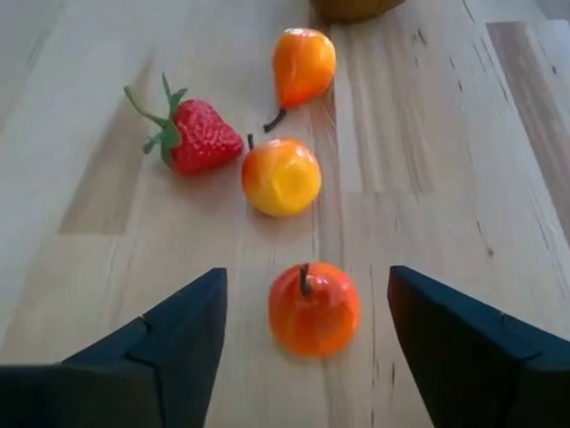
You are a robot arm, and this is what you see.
In the real scene, the spot at <545, 90> and the spot at <517, 50> are separated by 3.1 centimetres, point to point.
With the spot at <299, 325> set to zero depth, the spot at <295, 63> sits at 6.0 centimetres.
Checking the spot at <321, 246> against the spot at <517, 50>, the farther from the camera turns out to be the spot at <517, 50>.
